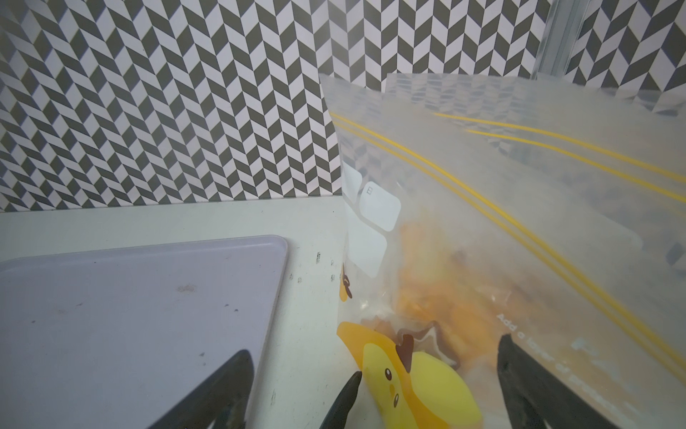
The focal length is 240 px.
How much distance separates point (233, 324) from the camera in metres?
0.245

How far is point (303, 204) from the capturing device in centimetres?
44.1

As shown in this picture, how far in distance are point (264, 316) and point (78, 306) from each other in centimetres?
21.3

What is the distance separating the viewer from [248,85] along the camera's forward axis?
0.384 m

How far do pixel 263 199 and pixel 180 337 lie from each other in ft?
0.953

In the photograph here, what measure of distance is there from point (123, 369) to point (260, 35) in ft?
1.324

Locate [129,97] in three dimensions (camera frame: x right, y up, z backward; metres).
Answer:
(-0.364, 0.186, -0.389)

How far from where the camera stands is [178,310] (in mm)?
259

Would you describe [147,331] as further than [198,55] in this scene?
No

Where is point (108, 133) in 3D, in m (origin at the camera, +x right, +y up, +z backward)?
(-0.428, 0.142, -0.418)

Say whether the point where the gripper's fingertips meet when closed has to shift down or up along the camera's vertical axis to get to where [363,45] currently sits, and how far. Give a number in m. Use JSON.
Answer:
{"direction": "up", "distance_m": 0.296}

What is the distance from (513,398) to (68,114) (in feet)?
2.145

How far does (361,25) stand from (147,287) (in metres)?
0.429

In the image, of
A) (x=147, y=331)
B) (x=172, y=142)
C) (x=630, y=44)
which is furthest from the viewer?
(x=172, y=142)

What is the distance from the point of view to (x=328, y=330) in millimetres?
239

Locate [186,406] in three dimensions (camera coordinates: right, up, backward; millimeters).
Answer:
(-46, -48, -66)

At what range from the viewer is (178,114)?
405mm

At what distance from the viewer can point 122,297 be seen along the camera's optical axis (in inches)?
10.79

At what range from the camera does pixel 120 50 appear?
0.356m

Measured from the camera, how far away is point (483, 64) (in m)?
0.376

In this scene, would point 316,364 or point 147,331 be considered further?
point 147,331

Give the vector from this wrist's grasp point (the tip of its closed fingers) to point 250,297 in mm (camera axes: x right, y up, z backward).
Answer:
(-117, -30, -176)

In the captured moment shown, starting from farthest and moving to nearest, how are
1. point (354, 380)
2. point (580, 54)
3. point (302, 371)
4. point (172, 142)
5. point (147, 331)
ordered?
point (172, 142)
point (580, 54)
point (147, 331)
point (302, 371)
point (354, 380)

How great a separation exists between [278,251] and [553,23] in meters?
0.495

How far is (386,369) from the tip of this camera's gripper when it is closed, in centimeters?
8.2

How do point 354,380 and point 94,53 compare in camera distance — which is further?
point 94,53

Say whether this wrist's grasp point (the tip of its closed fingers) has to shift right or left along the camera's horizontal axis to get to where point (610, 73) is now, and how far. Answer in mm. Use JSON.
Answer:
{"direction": "right", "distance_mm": 349}
